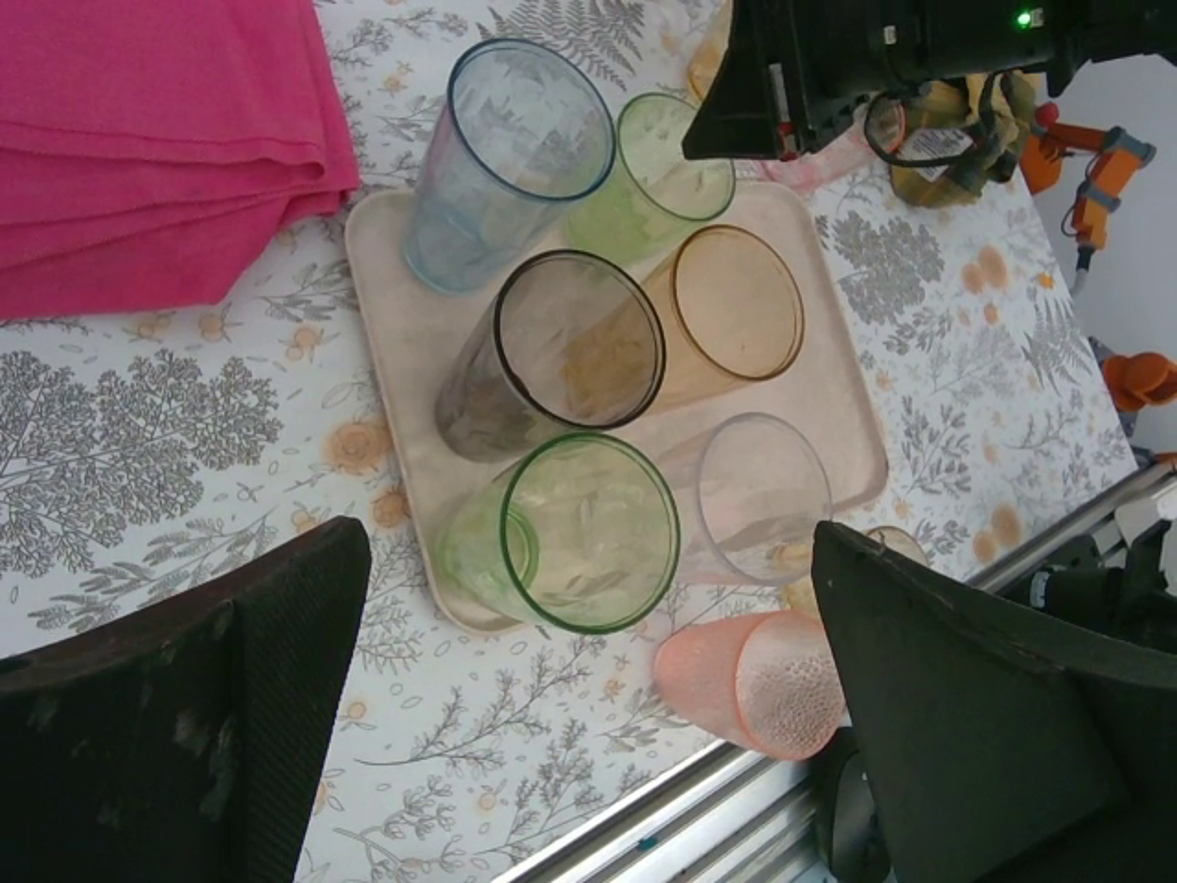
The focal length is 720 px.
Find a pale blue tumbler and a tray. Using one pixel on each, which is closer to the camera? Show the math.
Pale blue tumbler: at (521, 148), depth ≈ 36.9 cm
Tray: at (418, 326), depth ≈ 42.9 cm
Compare the depths: 36.9 < 42.9
Closer to the camera: pale blue tumbler
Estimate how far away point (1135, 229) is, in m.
0.772
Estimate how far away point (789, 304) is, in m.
0.376
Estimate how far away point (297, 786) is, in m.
0.114
